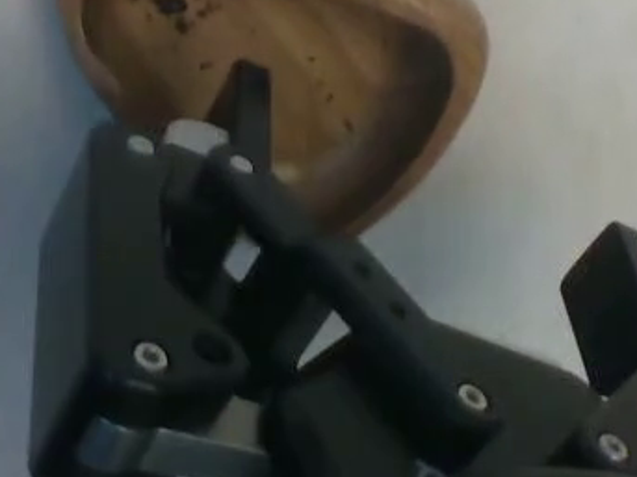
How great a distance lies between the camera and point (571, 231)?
1.054ft

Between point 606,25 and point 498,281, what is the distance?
7.9 cm

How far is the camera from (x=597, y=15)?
284 mm

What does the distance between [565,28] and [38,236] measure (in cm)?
14.4

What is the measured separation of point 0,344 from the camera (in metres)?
0.32

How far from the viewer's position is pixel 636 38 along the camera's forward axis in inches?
11.38

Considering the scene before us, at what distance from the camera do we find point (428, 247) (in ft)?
1.04

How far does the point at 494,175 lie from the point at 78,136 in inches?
4.32

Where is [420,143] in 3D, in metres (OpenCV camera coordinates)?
(0.025, -0.023, 0.277)

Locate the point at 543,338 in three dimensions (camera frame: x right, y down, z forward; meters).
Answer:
(0.068, 0.031, 0.344)

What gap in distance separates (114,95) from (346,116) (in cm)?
5.6

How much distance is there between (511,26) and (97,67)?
0.329ft

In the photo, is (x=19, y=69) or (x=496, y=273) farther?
(x=496, y=273)

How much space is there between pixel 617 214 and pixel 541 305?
35 millimetres

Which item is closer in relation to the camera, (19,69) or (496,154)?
(19,69)

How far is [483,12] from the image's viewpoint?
0.28m

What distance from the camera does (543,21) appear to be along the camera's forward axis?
282mm

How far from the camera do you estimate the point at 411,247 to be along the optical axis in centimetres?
31.6

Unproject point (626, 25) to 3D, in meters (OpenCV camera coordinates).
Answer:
(0.075, -0.052, 0.286)

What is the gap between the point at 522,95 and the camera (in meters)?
0.29
